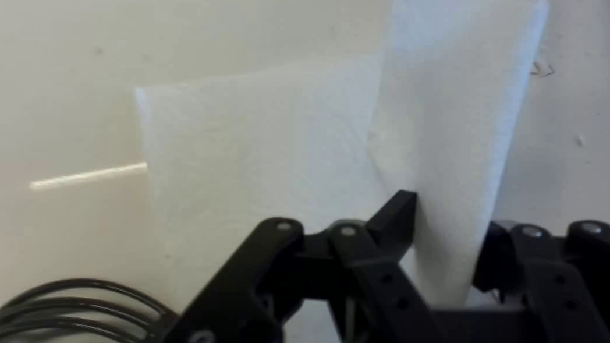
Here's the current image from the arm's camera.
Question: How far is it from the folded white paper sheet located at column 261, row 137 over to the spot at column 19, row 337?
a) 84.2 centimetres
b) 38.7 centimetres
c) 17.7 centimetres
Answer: c

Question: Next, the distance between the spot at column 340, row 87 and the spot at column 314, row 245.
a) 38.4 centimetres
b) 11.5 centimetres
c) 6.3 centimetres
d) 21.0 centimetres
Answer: b

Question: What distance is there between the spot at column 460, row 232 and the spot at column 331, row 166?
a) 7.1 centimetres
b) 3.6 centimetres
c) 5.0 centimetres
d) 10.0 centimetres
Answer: d

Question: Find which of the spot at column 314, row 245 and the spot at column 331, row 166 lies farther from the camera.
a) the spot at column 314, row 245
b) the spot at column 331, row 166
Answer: b

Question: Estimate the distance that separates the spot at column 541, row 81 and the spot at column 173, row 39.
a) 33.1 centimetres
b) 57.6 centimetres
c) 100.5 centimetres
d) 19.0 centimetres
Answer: d

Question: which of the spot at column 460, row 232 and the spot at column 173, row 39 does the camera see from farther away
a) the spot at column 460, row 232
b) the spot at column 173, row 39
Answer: b

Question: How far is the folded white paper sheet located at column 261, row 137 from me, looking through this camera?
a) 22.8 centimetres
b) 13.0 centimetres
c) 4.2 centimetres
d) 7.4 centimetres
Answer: a

